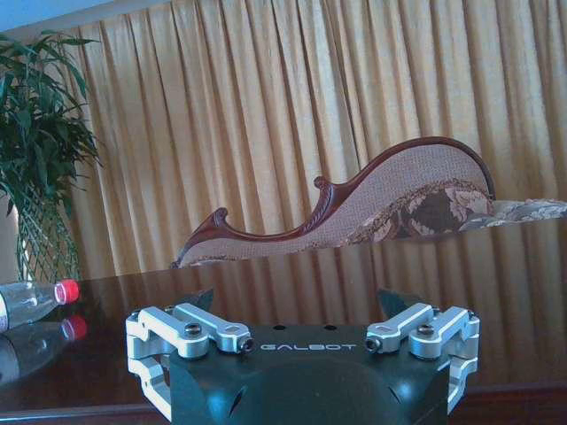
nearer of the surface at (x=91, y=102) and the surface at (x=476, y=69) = surface at (x=476, y=69)
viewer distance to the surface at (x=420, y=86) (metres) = 2.22
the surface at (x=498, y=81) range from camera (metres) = 2.13
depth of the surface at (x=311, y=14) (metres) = 2.24
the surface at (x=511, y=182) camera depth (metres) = 2.17
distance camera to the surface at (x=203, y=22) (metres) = 2.39
